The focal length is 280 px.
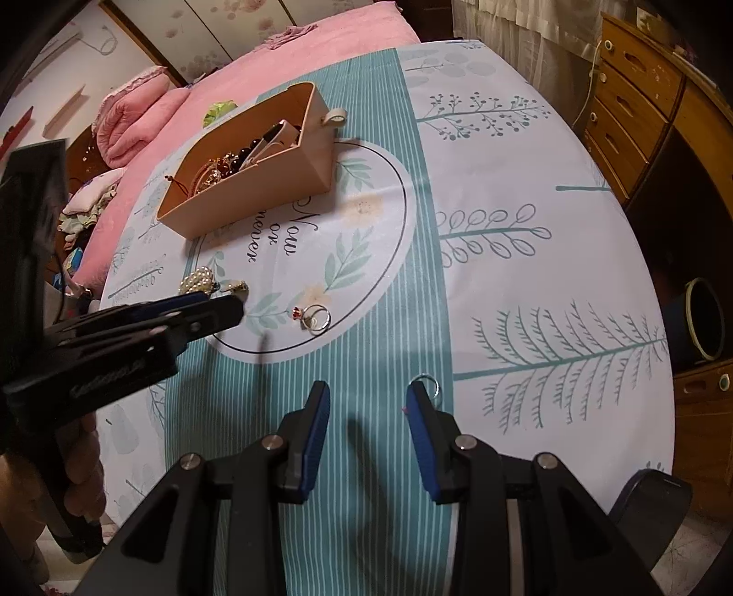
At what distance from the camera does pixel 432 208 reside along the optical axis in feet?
0.541

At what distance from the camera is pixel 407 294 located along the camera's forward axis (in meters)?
0.153

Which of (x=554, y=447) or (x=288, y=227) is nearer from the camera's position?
(x=554, y=447)

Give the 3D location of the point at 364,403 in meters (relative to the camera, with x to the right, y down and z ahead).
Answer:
(-0.002, 0.046, 0.142)

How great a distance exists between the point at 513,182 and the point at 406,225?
8.2 centimetres

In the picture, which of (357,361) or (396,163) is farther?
(396,163)

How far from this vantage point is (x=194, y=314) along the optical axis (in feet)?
0.416

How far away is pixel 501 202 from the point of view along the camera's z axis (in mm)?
152

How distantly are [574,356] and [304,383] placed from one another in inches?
5.92

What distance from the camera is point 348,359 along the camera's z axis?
153mm

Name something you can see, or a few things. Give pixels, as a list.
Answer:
- small hoop [426,383]

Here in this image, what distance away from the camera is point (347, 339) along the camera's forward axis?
156 millimetres

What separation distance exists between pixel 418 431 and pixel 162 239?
13.86 inches

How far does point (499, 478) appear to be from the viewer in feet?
0.201

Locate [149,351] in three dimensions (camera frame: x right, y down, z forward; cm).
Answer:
(-7.7, 1.2, 7.6)

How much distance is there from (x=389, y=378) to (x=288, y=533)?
11.8 centimetres

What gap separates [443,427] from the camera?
8.8 centimetres

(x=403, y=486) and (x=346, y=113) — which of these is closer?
(x=403, y=486)
